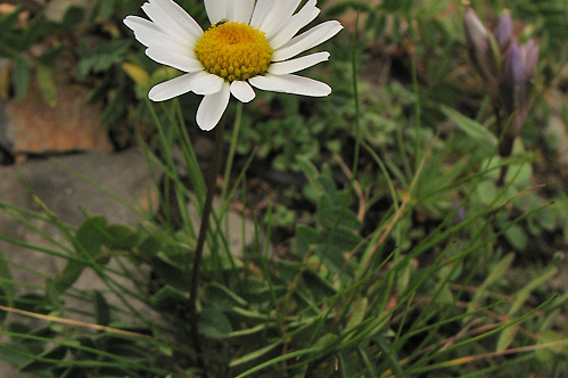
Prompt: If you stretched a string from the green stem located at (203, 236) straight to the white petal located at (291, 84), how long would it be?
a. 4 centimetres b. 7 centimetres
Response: a

